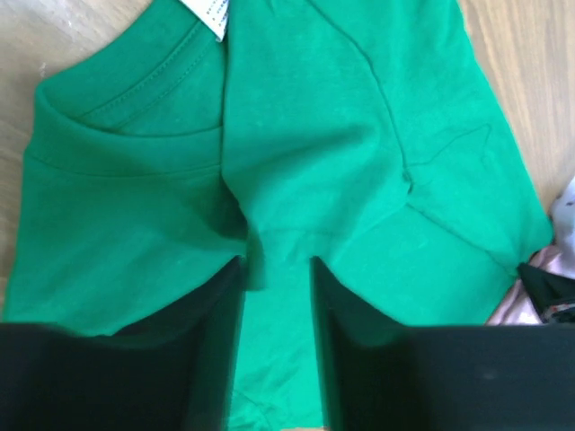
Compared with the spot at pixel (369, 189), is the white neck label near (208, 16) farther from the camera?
No.

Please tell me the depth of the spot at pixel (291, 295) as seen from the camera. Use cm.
Around 25.7 cm.

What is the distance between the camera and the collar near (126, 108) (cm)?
Around 14.4 cm.

